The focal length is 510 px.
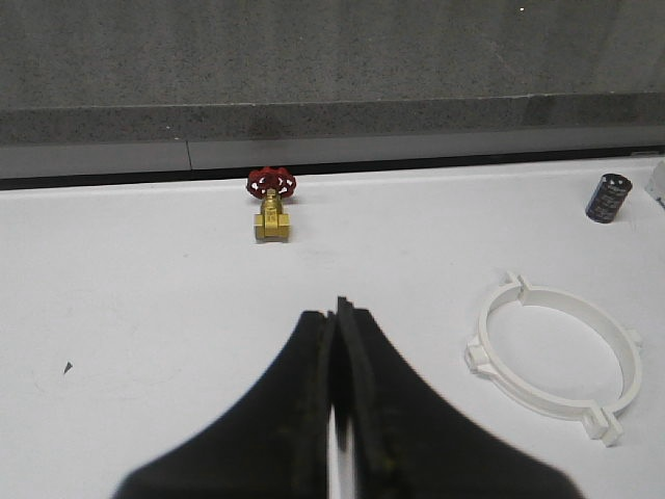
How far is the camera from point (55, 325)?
0.427 metres

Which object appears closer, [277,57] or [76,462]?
[76,462]

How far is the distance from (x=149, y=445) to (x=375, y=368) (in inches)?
12.81

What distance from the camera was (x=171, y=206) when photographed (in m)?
0.543

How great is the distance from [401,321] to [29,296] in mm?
325

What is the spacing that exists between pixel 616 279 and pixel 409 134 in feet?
0.845

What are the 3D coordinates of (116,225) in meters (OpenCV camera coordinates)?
(-0.219, -0.001, 0.518)

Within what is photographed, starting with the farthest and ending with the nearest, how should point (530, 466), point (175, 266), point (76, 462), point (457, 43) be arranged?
point (457, 43), point (175, 266), point (76, 462), point (530, 466)

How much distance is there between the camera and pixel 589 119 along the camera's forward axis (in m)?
0.579

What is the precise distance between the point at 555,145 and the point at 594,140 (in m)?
0.050

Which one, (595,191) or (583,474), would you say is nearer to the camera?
(583,474)

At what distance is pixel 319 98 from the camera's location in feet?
1.736

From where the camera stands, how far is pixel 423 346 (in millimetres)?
428

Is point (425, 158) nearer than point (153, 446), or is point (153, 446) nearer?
point (153, 446)

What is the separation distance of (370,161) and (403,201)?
0.078 meters

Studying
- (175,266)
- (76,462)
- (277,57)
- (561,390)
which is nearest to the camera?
(76,462)

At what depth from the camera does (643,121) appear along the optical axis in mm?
595

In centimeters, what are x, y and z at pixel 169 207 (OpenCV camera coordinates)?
(-17.3, -2.0, 54.1)

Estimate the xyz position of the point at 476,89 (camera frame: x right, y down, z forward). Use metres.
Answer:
(0.154, -0.147, 0.552)

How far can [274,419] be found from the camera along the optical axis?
7.4cm

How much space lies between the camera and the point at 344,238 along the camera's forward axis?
20.37 inches

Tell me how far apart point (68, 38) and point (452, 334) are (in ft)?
1.791

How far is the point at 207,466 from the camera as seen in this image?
6.1 cm
